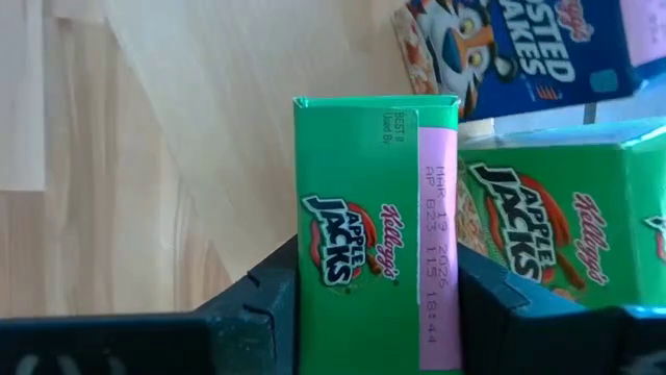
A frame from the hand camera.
Question: Give me the depth of point <333, 189>.
Answer: 3.0 inches

Question: Give me the depth of point <290, 280>.
Answer: 2.8 inches

Question: Give me the depth of point <606, 251>.
Answer: 4.7 inches

Question: Give me the depth of point <86, 144>.
Answer: 11.4 inches

Question: Give me the depth of point <629, 275>.
Answer: 4.5 inches

